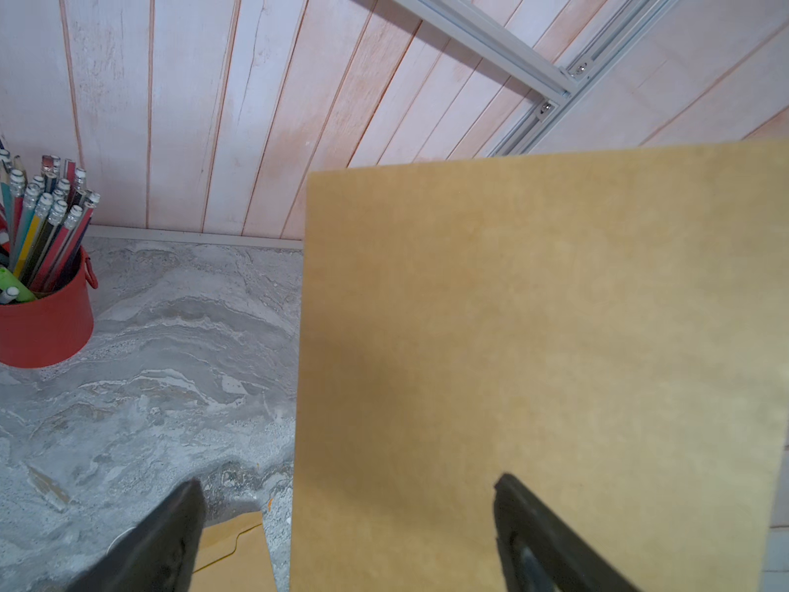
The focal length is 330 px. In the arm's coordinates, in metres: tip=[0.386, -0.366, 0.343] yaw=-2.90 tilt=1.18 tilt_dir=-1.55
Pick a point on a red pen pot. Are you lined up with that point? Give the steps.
Red pen pot: at (29, 334)
Where the gripper would land if lowered straight down: (196, 553)
Error right in the image: about -0.186 m
Error up in the image: about 0.141 m
Image right, in the arm's axes = (cos(yaw), sin(yaw)) = (cos(-2.90), sin(-2.90)) = (-0.971, -0.239)
Image up, in the arm's axes = (-sin(yaw), cos(yaw)) = (0.239, -0.971)
Move = error right * image right + error up * image up = -0.186 * (-0.971, -0.239) + 0.141 * (0.239, -0.971) = (0.214, -0.092) m
Goal = tip + move = (0.386, -0.366) + (0.214, -0.092) = (0.600, -0.458) m
Distance to move = sqrt(0.214^2 + (-0.092)^2) = 0.233 m
Lined up (within 0.02 m)? 0.233 >= 0.02, so no
